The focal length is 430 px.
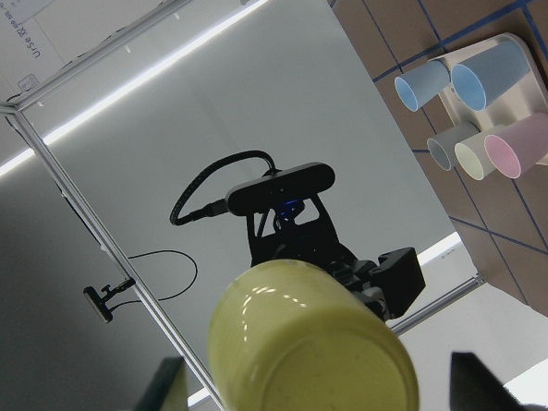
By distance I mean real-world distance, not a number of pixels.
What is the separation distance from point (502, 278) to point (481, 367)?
1.226 m

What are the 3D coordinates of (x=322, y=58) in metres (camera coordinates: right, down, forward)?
(0.264, -0.807, 2.363)

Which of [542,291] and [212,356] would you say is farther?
[542,291]

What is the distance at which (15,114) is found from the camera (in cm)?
121.6

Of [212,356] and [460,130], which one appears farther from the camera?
[460,130]

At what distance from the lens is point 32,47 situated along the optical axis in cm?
230.3

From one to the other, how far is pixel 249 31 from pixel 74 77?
129.9 cm

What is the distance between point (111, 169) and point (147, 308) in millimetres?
1302

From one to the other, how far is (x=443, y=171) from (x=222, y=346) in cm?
108.8

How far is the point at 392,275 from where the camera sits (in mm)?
230

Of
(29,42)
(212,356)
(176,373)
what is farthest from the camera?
(29,42)

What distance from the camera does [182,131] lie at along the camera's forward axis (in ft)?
7.856

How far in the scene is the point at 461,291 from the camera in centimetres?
137.5

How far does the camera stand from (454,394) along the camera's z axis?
0.140 meters

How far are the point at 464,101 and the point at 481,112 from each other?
17.0 cm

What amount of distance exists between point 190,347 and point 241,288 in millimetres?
1275

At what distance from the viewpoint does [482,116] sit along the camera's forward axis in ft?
2.597

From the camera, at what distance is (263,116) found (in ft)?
7.896

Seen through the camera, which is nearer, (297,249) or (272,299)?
(272,299)

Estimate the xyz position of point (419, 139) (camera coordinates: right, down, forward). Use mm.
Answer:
(402, -182, 1186)

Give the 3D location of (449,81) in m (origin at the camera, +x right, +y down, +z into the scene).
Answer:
(0.342, -0.241, 0.831)

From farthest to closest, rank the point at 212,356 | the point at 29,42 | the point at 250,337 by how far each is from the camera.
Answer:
the point at 29,42, the point at 212,356, the point at 250,337

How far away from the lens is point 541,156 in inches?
24.14
